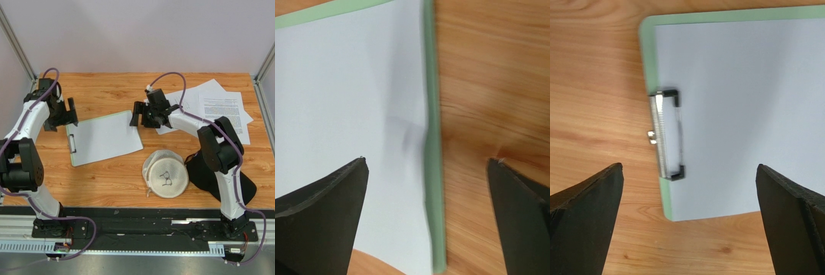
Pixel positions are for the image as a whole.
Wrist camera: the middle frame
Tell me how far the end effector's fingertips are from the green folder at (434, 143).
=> approx. 2.9 cm
